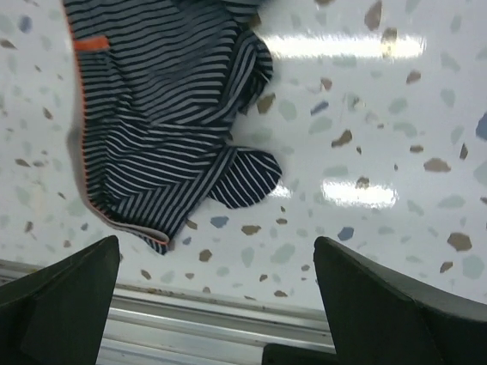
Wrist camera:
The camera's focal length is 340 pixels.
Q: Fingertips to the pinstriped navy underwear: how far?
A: Measured from the fingertips, the pinstriped navy underwear is 7.6 in away.
